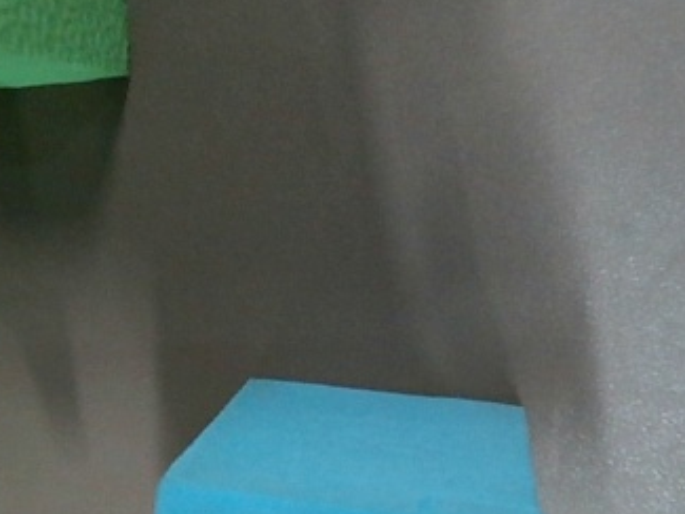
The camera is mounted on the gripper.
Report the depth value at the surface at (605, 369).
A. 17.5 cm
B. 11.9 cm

A

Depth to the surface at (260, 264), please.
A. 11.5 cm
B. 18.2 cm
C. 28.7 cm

B

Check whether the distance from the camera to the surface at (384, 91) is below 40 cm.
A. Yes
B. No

A

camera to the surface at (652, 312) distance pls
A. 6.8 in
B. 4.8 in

A

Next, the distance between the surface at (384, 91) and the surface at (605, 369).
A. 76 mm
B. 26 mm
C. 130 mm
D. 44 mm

A

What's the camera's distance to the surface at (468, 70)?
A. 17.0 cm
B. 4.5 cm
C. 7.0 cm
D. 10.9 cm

A

